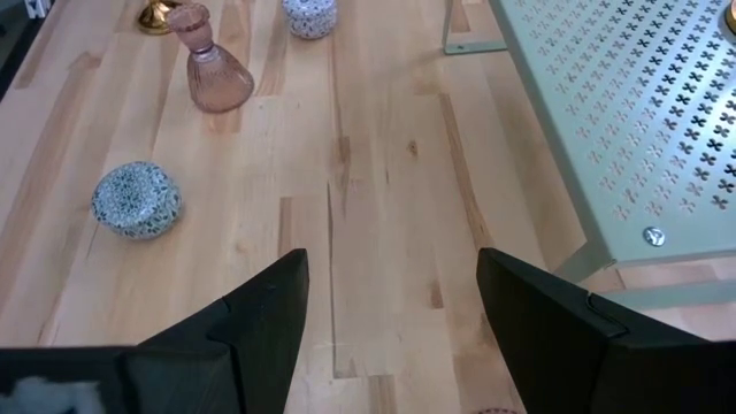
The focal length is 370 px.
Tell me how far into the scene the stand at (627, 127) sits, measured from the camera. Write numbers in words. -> twenty centimetres
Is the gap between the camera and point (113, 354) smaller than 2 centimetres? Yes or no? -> no
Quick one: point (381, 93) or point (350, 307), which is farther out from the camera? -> point (381, 93)
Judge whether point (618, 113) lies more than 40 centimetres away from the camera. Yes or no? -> no
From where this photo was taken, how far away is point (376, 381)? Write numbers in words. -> twenty-seven centimetres
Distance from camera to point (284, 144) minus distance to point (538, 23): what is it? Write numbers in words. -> thirteen centimetres
